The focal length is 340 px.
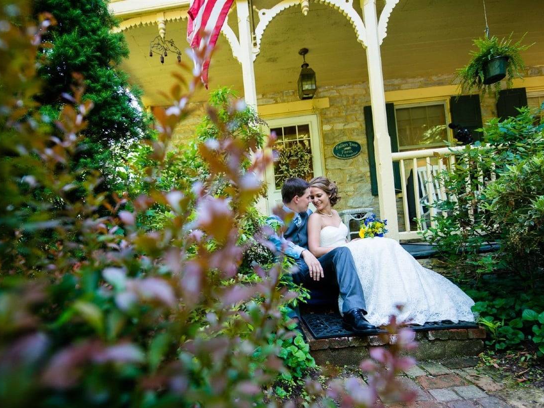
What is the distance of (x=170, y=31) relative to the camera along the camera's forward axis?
477 centimetres

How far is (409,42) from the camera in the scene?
547 cm

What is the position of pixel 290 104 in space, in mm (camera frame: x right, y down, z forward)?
(316, -1801, 6261)

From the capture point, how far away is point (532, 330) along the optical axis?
2.48 meters

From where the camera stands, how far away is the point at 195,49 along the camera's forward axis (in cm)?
75

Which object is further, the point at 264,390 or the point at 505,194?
the point at 505,194

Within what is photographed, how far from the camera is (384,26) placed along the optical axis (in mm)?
3960

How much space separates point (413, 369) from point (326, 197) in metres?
1.53

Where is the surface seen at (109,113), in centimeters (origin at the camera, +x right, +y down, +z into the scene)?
(-123, -69, 250)

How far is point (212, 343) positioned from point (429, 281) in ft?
8.70

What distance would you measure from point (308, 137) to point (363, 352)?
456 centimetres

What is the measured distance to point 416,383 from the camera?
2086 mm

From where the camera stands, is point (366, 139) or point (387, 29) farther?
point (366, 139)

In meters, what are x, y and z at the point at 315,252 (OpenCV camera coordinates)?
(0.36, 0.41, 2.95)

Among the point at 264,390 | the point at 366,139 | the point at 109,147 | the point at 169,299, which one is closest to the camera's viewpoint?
the point at 169,299

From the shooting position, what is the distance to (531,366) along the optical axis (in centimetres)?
224

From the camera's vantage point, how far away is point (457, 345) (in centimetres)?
248

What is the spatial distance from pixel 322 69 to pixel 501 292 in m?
4.39

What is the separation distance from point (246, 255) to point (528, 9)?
5486mm

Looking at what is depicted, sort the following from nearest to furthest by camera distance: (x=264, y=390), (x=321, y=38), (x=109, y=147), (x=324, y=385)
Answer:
1. (x=264, y=390)
2. (x=324, y=385)
3. (x=109, y=147)
4. (x=321, y=38)

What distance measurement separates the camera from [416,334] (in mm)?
2460

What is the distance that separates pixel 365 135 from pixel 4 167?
6.14 metres

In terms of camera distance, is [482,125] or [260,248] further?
[482,125]
